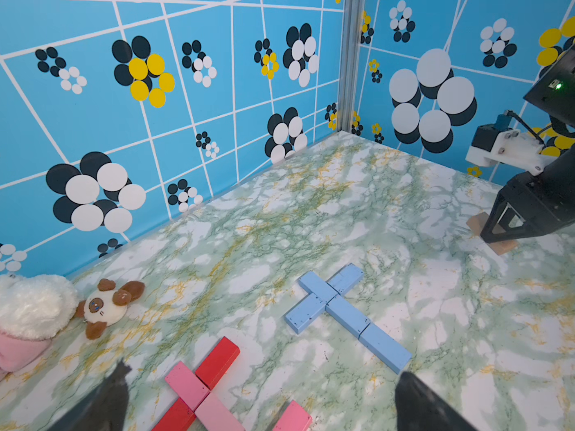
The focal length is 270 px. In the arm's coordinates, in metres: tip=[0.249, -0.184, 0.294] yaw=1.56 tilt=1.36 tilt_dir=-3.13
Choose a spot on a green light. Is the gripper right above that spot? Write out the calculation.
Green light: pixel (558, 86)
Going straight down, the gripper lands: below the image
Error right in the image ≈ 0.283 m
Error up in the image ≈ 0.235 m
Image right, in the arm's axes = (cos(yaw), sin(yaw)) = (cos(1.56), sin(1.56)) = (0.011, 1.000)
Image up, in the arm's axes = (-sin(yaw), cos(yaw)) = (-1.000, 0.011)
Move = error right × image right + error up × image up = 0.283 × (0.011, 1.000) + 0.235 × (-1.000, 0.011) = (-0.232, 0.286) m
Goal = tip + move = (0.249, -0.184) + (-0.232, 0.286) = (0.017, 0.102) m
Distance to move = √((-0.232)² + 0.286²) = 0.368 m
Lined up (within 0.02 m)? 0.368 ≥ 0.02, so no
